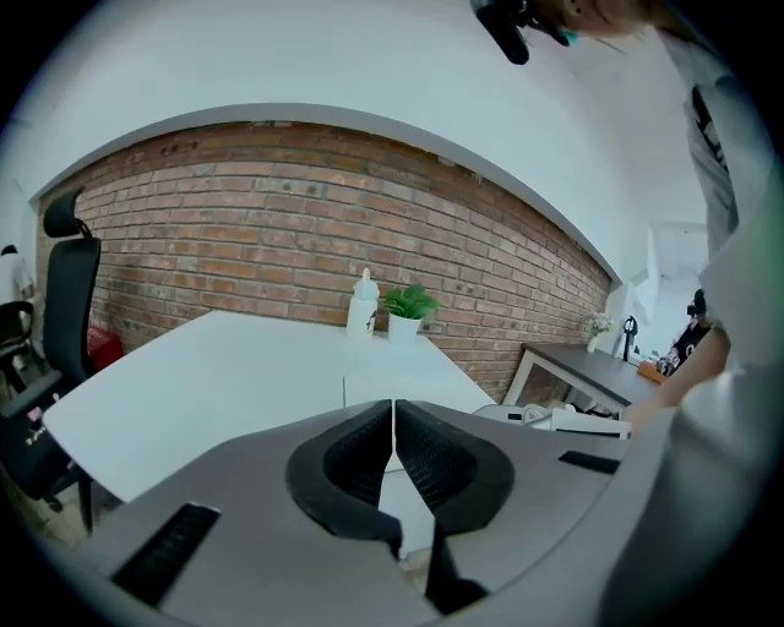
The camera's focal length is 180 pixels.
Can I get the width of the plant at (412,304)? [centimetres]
10.0 centimeters
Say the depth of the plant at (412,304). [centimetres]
56.1 centimeters
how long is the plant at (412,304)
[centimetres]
15.0 centimeters
